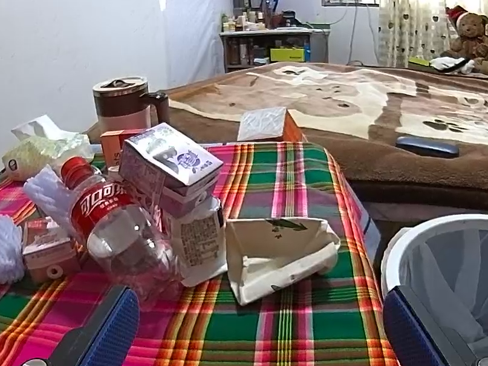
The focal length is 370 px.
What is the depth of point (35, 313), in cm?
26.2
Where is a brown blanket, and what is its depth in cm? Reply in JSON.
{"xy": [448, 121], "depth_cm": 97.7}
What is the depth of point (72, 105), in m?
1.533
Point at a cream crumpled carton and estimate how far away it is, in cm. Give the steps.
Position in the image: (279, 257)
Edges: (227, 262), (337, 256)
Apparent size = √((337 − 227)² + (262 − 256)²) = 110 px
Real size ≈ 9.1 cm
Depth = focal length × real size ÷ apparent size = 370 × 9.1 ÷ 110 = 30.6 cm
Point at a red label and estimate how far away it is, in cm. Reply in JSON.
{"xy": [102, 201], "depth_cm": 27.1}
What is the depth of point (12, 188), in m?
0.504
